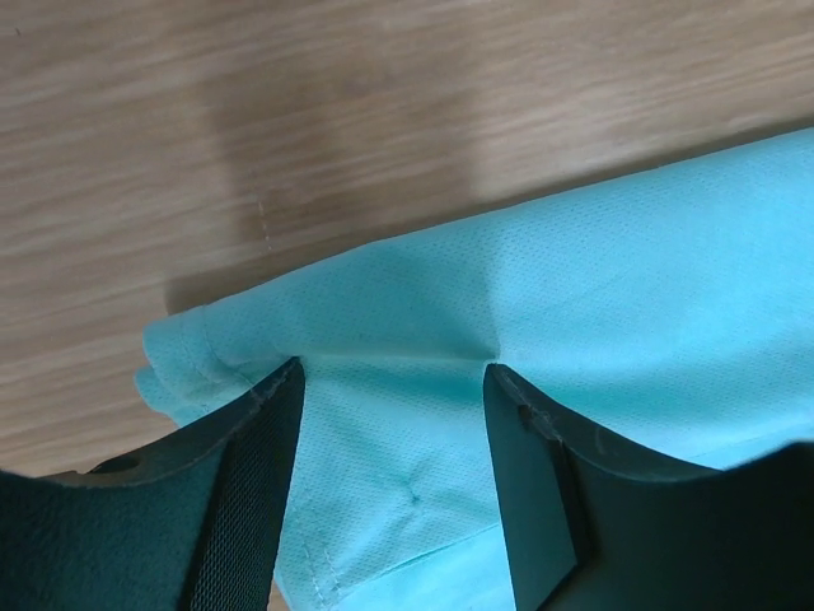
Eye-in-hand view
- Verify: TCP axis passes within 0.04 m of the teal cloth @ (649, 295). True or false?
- False.
